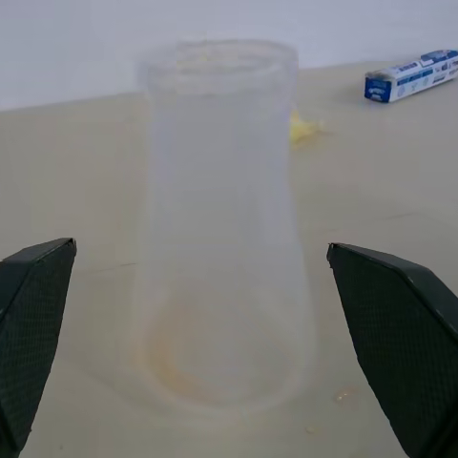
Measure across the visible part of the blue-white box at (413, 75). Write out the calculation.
Physical size ≈ 3.9 cm
Opposite edges: (409, 62), (419, 91)
Apparent size = √((419 - 409)² + (91 - 62)²) = 31 px
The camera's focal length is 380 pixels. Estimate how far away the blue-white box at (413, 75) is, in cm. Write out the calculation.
Distance from the camera = focal length × physical size / apparent size = 380 × 3.9 / 31 = 47.8 cm
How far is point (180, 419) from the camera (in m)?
0.162
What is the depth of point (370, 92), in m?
0.477
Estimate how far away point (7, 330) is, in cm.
6.1
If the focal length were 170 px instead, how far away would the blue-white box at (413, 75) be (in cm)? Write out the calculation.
Distance from the camera = focal length × physical size / apparent size = 170 × 3.9 / 31 = 21.4 cm
